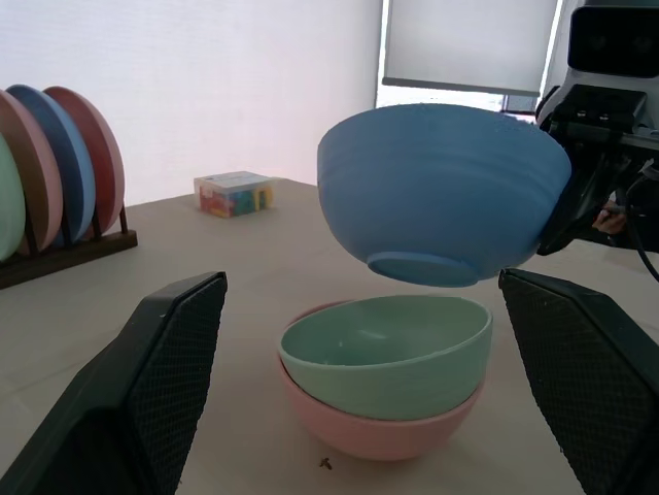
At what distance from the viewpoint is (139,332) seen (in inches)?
2.63

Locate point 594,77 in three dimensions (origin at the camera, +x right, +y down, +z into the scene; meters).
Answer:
(0.142, -0.093, 0.214)

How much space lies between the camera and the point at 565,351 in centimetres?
7.5

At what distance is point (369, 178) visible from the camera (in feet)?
0.58

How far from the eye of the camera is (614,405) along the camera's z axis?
63mm

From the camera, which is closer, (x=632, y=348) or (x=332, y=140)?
(x=632, y=348)

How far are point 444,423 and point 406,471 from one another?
0.05 m

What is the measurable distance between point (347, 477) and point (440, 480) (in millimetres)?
52

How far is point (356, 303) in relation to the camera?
300 mm

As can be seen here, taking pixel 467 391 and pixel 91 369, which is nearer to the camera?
pixel 91 369

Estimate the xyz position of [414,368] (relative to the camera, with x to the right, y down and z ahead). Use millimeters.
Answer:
(40, 55, 191)

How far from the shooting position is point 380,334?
298 millimetres

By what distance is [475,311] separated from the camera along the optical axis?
251mm

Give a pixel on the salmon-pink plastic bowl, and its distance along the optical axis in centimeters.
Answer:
[371,434], 20.5 centimeters

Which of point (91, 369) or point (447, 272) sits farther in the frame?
point (447, 272)

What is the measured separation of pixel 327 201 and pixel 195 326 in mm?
137

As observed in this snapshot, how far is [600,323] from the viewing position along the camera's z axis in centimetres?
6.8

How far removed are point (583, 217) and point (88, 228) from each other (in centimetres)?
56.0

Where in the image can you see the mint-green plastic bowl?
(383, 356)
